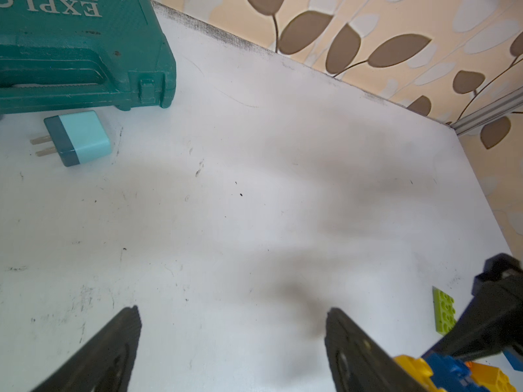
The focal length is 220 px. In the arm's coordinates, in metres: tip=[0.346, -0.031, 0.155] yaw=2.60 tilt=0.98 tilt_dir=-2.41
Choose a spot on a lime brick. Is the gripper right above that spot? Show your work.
Lime brick: pixel (444, 308)
Spot straight below the gripper: (175, 313)
Error right in the picture ≈ 0.423 m
Error up in the picture ≈ 0.003 m
Picture right, in the arm's axes = (cos(yaw), sin(yaw)) = (cos(2.60), sin(2.60)) = (-0.857, 0.516)
Picture up, in the arm's axes = (-sin(yaw), cos(yaw)) = (-0.516, -0.857)
Move = error right · picture right + error up · picture up = 0.423 · (-0.857, 0.516) + 0.003 · (-0.516, -0.857) = (-0.364, 0.216) m
New position = tip + move = (0.346, -0.031) + (-0.364, 0.216) = (-0.018, 0.185) m
Length of the move = √((-0.364)² + 0.216²) = 0.423 m
Lined up (within 0.02 m)? 0.423 ≥ 0.02, so no
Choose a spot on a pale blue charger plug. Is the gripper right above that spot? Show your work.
Pale blue charger plug: pixel (77, 137)
Spot straight below the gripper: (175, 313)
Error right in the picture ≈ -0.111 m
Error up in the picture ≈ 0.141 m
Picture right, in the arm's axes = (cos(yaw), sin(yaw)) = (cos(2.60), sin(2.60)) = (-0.857, 0.516)
Picture up, in the arm's axes = (-sin(yaw), cos(yaw)) = (-0.516, -0.857)
Move = error right · picture right + error up · picture up = -0.111 · (-0.857, 0.516) + 0.141 · (-0.516, -0.857) = (0.022, -0.178) m
New position = tip + move = (0.346, -0.031) + (0.022, -0.178) = (0.368, -0.209) m
Length of the move = √(0.022² + (-0.178)²) = 0.179 m
Lined up (within 0.02 m)? 0.179 ≥ 0.02, so no
